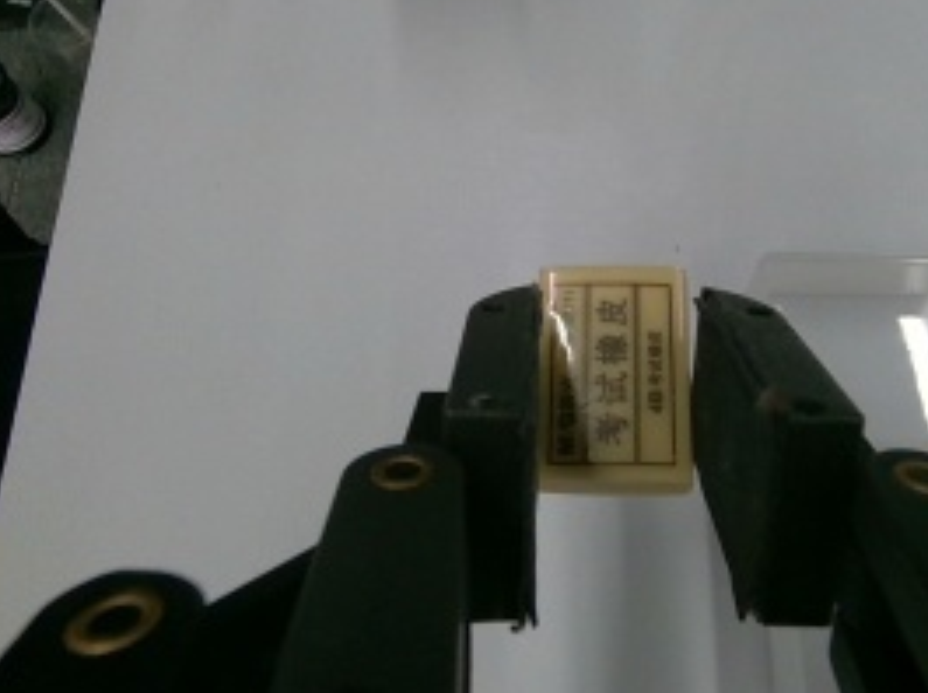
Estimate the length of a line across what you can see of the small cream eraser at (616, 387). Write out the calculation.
Actual size ≈ 2.7 cm
Endpoints: (616, 267), (616, 491)
Size in pixels = 491 - 267 = 224 px
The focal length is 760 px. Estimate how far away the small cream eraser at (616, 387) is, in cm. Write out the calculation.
Distance from the camera = focal length · actual size / size in pixels = 760 · 2.7 / 224 = 9.2 cm
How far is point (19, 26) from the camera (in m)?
1.064
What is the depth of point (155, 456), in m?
0.175
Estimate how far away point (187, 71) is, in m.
0.216
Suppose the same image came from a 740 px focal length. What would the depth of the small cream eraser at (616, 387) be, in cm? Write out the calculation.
Distance from the camera = focal length · actual size / size in pixels = 740 · 2.7 / 224 = 8.9 cm
